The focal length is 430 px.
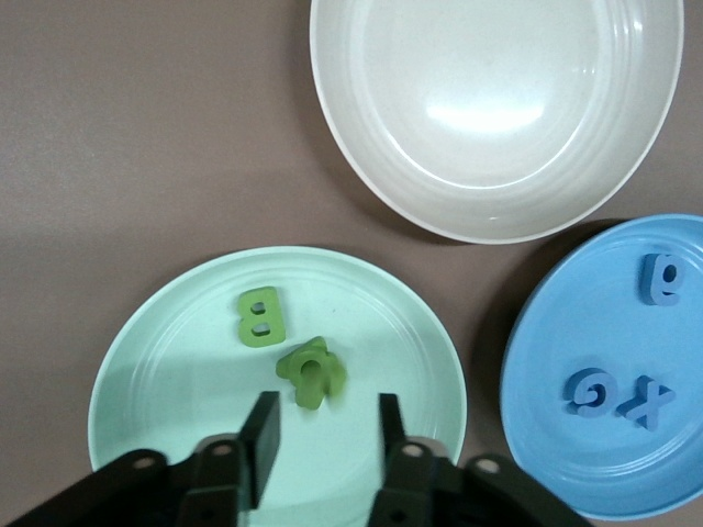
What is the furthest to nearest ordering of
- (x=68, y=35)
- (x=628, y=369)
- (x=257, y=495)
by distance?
(x=628, y=369) > (x=68, y=35) > (x=257, y=495)

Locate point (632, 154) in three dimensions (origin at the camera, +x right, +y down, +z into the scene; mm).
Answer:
(155, -64, 236)

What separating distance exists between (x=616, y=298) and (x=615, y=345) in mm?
32

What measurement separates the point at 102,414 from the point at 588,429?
29.3 cm

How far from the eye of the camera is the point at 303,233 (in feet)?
0.765

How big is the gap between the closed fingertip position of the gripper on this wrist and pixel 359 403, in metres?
0.087

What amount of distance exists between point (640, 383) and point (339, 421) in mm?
203

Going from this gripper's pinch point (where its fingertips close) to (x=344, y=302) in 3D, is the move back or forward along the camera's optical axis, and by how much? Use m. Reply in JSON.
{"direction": "forward", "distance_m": 0.069}

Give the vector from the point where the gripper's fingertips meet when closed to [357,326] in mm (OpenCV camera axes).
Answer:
(12, -30, 74)

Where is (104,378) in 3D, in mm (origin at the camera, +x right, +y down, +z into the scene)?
(-120, 53, 203)

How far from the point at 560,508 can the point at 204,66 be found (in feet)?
0.750

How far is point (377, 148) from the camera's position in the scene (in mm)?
217

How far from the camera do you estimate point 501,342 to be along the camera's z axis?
265mm

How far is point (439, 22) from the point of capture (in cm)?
22.3

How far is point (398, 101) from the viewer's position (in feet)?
0.738

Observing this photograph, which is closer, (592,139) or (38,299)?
(38,299)

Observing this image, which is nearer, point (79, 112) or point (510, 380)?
point (79, 112)

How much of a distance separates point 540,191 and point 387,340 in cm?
12.4

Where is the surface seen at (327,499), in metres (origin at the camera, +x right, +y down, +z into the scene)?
(-0.017, 0.141, 0.258)

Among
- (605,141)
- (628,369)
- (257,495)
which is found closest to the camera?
(257,495)

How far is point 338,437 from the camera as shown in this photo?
9.88 inches

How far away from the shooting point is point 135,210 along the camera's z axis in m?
0.218

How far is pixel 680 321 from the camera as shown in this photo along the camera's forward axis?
28.2 centimetres

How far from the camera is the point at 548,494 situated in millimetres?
98

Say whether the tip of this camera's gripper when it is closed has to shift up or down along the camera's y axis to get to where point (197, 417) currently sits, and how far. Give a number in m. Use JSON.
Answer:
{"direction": "down", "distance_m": 0.020}

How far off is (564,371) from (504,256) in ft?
0.288
